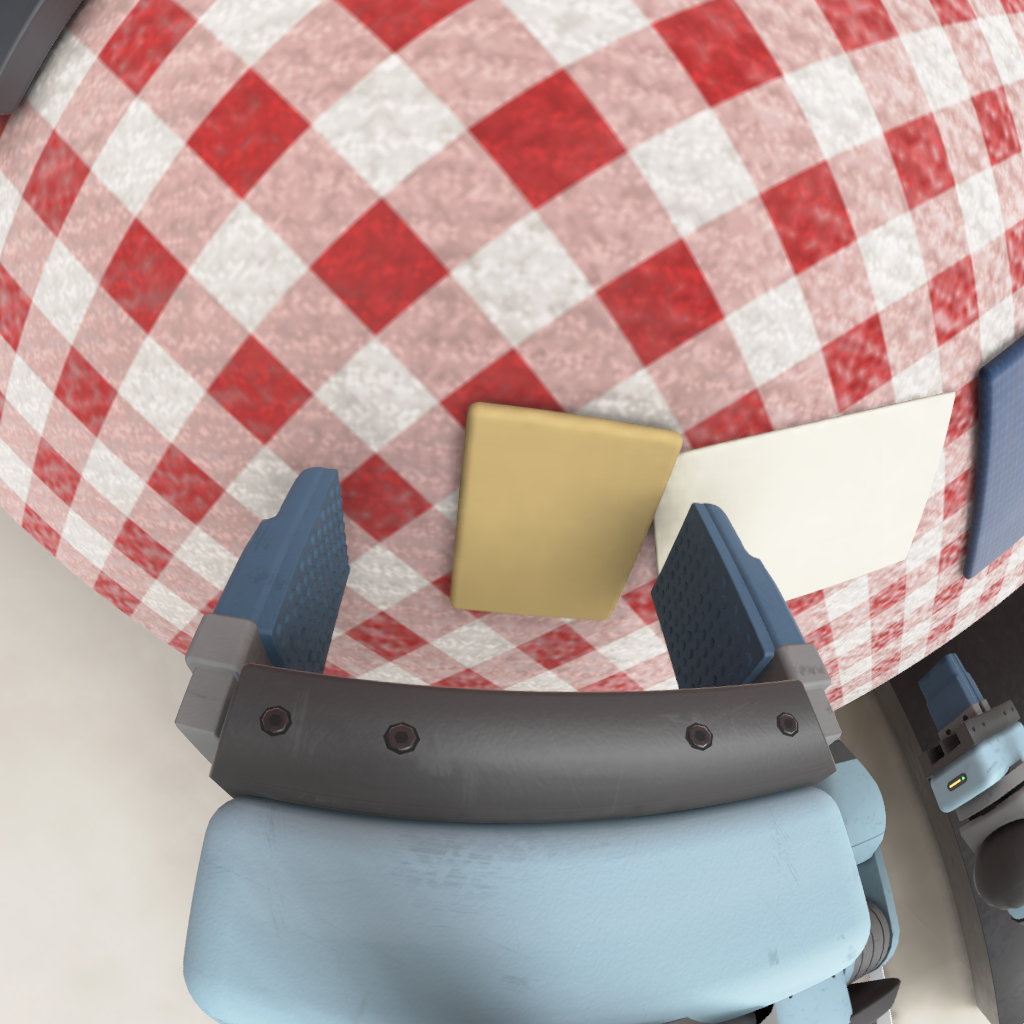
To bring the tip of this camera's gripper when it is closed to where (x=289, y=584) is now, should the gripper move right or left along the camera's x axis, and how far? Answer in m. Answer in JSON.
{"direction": "left", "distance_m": 0.043}

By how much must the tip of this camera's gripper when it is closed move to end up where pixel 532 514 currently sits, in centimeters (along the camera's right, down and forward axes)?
(0.6, -0.7, 0.7)

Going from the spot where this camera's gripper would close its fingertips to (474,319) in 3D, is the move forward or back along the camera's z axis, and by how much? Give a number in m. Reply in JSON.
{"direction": "back", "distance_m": 0.023}

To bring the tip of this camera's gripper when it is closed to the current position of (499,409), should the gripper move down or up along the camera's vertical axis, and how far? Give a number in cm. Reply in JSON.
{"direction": "up", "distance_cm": 3.4}

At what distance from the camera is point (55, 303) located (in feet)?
0.287

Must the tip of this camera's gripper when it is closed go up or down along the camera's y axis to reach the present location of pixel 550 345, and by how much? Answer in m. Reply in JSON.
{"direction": "up", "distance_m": 0.049}

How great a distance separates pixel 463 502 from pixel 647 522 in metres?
0.056

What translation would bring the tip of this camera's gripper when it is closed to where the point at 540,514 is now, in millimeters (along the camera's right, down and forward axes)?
(8, -7, 7)

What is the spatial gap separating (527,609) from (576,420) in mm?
74

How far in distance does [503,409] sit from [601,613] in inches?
3.41

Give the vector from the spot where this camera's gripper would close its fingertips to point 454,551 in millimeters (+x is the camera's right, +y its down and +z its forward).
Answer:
(-19, 5, 19)

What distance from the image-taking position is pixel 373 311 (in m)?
0.105

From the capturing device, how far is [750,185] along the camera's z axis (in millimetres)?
85

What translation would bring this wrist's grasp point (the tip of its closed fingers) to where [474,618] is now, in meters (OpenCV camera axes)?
(-0.015, 0.033, 0.047)

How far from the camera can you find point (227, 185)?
0.263 ft

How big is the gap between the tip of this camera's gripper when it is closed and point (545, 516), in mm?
14

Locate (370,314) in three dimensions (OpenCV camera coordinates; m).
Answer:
(-0.035, -0.048, 0.106)

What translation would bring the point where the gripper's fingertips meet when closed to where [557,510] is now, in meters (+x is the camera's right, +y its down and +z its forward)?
(0.013, -0.008, 0.006)

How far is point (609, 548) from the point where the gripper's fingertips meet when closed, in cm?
3.5

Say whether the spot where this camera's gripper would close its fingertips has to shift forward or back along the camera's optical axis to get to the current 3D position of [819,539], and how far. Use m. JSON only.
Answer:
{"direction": "forward", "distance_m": 0.027}
